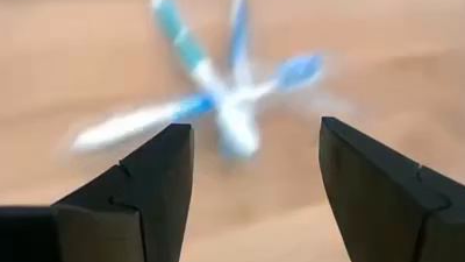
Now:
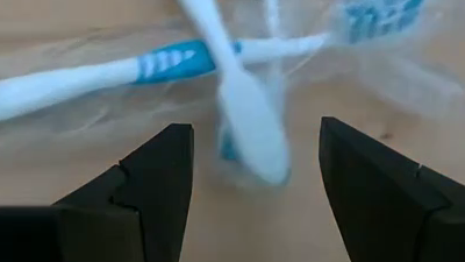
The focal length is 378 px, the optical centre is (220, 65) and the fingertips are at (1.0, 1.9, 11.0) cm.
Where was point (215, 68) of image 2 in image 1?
[213, 107]
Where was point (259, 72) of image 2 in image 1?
[240, 107]
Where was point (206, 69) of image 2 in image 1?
[208, 107]
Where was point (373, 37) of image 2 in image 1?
[296, 83]
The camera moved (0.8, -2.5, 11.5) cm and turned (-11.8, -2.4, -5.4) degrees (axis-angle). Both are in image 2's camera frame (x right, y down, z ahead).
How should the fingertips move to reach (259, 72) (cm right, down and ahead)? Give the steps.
Match in image 1: (240, 107)
Lens distortion: small
With the camera's turn undone = (240, 107) rotated by (11.8, 2.4, 5.4) degrees = (256, 31)
Shift in y = 31 - 72 = -41 px
Pixels from centre = 31 - 65 = -34 px
Depth = (focal length * move down - pixels from centre * move ahead) / shift = (378 * (-2.5) - (-34) * 11.5) / (-41) = (-945 - (-391)) / (-41) = -554 / (-41) = 13.5 cm
Right of the camera = (x - centre x) * depth / focal length = (259 - 220) * 13.5 / 378 = 1.4 cm
Down from the camera = (y - centre y) * depth / focal length = (72 - 65) * 13.5 / 378 = 0.2 cm
Offset = (right, down, depth) - fingertips = (1.4, 0.2, 13.5) - (1.0, 1.9, 11.0) = (0.4, -1.7, 2.5) cm
Is that point where the fingertips would close? no
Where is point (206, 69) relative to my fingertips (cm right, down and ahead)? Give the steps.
Match in image 1: (208, 107)
Lens distortion: small
With the camera's turn undone = (208, 107) rotated by (11.8, 2.4, 5.4) degrees = (224, 28)
Shift in y = 28 - 69 = -41 px
Pixels from centre = 28 - 65 = -37 px
Depth = (focal length * move down - pixels from centre * move ahead) / shift = (378 * (-2.5) - (-37) * 11.5) / (-41) = (-945 - (-425.5)) / (-41) = -519.5 / (-41) = 12.7 cm
Right of the camera = (x - centre x) * depth / focal length = (206 - 220) * 12.7 / 378 = -0.5 cm
Down from the camera = (y - centre y) * depth / focal length = (69 - 65) * 12.7 / 378 = 0.1 cm
Offset = (right, down, depth) - fingertips = (-0.5, 0.1, 12.7) - (1.0, 1.9, 11.0) = (-1.5, -1.8, 1.7) cm
Is that point where the fingertips would close? no
